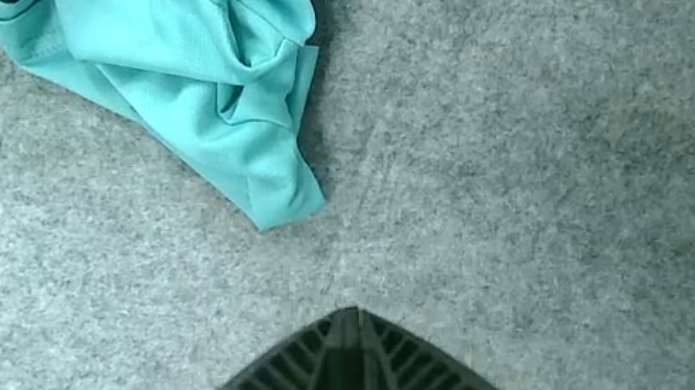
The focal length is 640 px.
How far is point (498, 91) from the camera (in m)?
0.25
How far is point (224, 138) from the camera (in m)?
0.23
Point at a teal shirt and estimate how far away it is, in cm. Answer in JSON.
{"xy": [180, 34], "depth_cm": 21.8}
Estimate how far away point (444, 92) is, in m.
0.26
